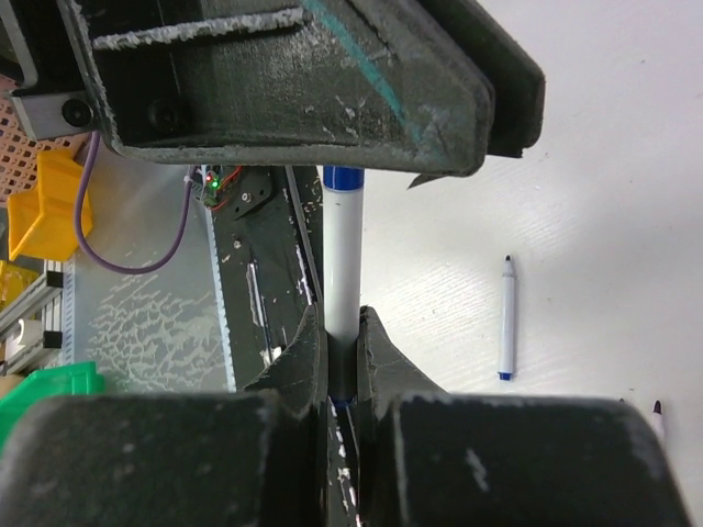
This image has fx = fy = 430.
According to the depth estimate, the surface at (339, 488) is 34.8 cm from the camera.
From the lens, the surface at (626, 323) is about 26.0 cm away.
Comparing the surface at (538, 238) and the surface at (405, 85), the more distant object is the surface at (538, 238).
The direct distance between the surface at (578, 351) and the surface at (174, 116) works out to 27.0 cm.
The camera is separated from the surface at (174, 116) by 9.7 cm.
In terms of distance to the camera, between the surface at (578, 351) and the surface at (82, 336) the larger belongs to the surface at (82, 336).
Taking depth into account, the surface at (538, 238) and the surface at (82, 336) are 65.4 cm apart.
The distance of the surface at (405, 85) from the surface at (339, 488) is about 35.5 cm.
